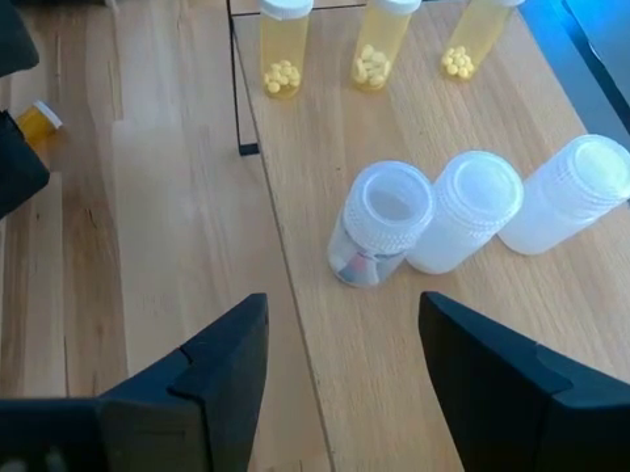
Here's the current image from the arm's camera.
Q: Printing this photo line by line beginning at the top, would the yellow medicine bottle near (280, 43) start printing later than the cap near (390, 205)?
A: No
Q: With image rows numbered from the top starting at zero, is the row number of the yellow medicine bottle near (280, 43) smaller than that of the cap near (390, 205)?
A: Yes
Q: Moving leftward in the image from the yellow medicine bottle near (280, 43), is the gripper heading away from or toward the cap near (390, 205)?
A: Away from
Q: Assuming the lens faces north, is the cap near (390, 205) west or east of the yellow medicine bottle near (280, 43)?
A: East
